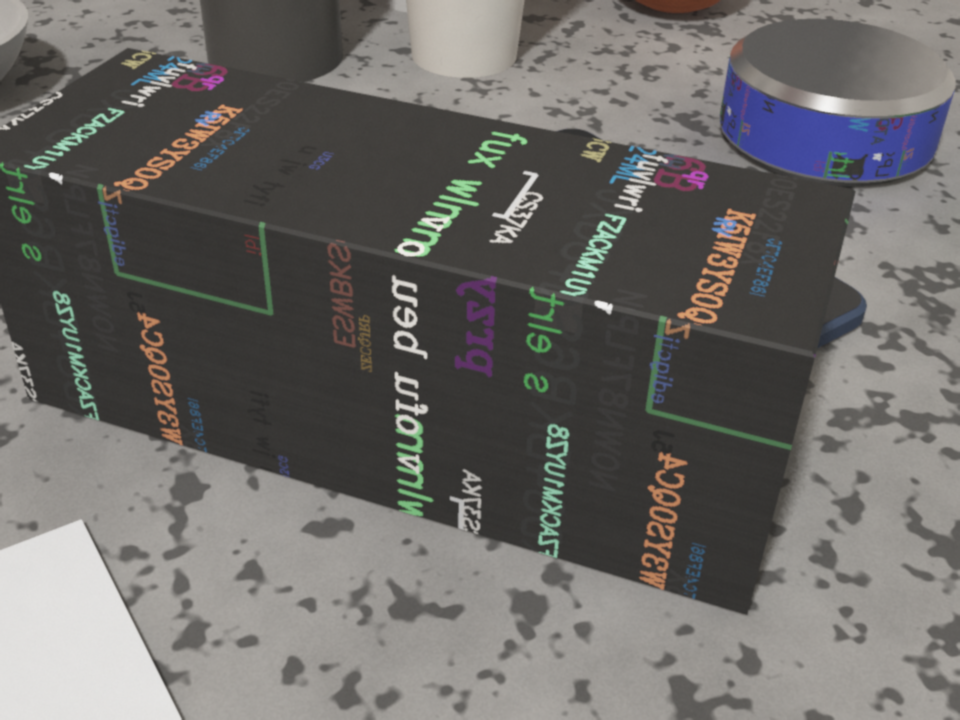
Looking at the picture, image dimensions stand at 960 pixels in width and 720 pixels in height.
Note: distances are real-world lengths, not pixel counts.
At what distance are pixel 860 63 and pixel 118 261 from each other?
0.968ft

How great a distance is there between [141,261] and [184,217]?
21 millimetres

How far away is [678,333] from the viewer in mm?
227

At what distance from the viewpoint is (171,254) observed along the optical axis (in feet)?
0.872

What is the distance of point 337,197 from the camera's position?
0.260 meters

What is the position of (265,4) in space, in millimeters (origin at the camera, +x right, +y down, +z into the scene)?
(-88, -145, 464)

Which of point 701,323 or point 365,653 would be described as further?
point 365,653

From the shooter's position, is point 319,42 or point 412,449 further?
point 319,42

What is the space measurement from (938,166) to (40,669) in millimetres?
366

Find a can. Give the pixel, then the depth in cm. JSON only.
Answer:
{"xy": [835, 101], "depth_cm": 40.8}

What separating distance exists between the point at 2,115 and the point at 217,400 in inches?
9.29

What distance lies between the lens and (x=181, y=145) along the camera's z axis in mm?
278

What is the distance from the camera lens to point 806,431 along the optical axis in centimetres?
31.9

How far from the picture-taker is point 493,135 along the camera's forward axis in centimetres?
28.6

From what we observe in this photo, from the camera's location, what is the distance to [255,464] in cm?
30.0

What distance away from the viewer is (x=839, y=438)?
31.7 centimetres

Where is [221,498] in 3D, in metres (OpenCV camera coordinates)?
(-0.067, 0.036, 0.293)

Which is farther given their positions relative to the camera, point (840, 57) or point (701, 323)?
point (840, 57)
